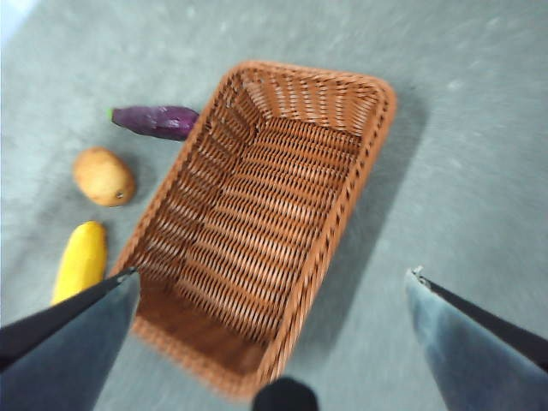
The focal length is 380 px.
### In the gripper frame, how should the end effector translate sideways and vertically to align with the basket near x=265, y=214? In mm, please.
15 mm to the left / 80 mm down

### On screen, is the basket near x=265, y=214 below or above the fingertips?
above

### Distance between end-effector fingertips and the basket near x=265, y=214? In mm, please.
261 mm

